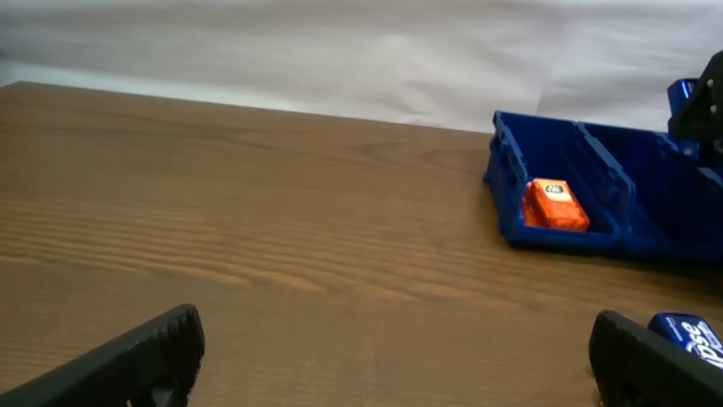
**Relative to my gripper, is the tray at (626, 202) on the left or the right?**
right

**Work out how far the tray at (626, 202) is from the camera's viewpoint.**
about 356 mm

